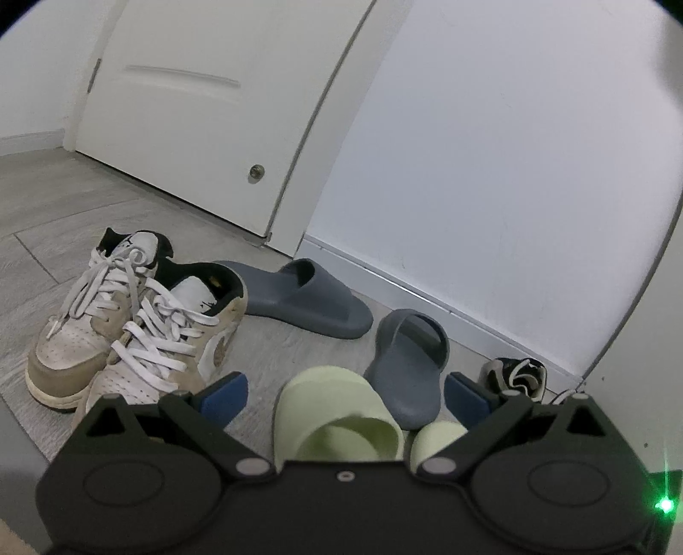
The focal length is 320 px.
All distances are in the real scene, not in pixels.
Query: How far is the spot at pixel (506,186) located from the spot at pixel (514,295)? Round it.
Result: The spot at pixel (506,186) and the spot at pixel (514,295) sit about 22cm from each other.
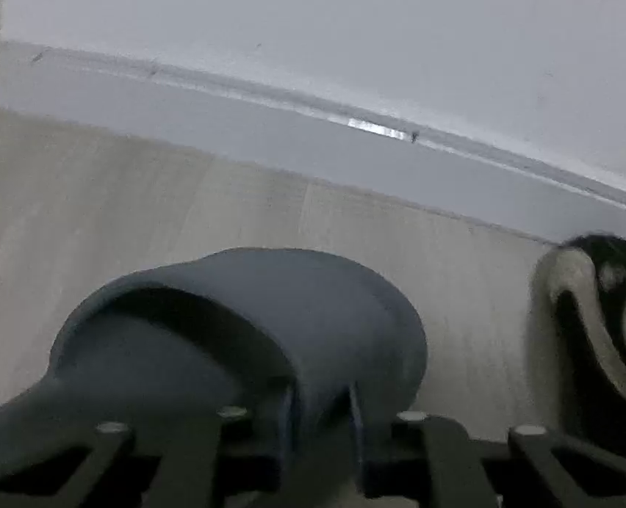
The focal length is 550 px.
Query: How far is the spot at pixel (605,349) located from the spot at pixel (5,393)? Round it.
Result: The spot at pixel (605,349) and the spot at pixel (5,393) sit about 28cm from each other.
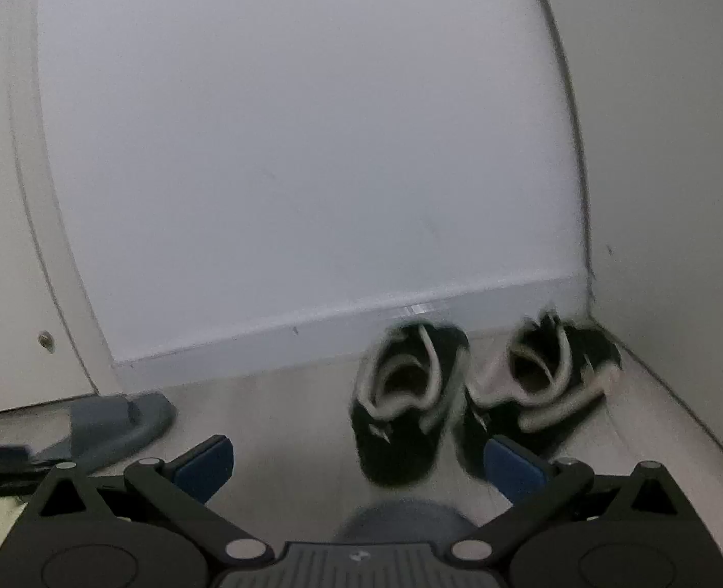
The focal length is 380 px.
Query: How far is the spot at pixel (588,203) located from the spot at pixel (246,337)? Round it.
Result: The spot at pixel (588,203) and the spot at pixel (246,337) sit about 48cm from each other.
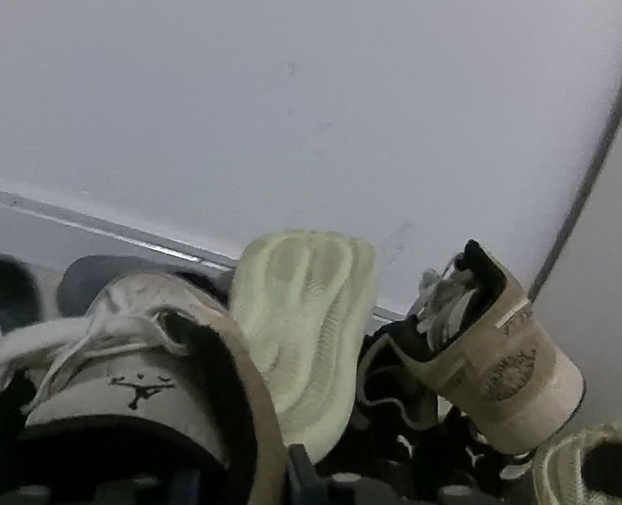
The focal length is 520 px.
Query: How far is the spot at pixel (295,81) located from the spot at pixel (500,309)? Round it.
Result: The spot at pixel (295,81) and the spot at pixel (500,309) sit about 28cm from each other.
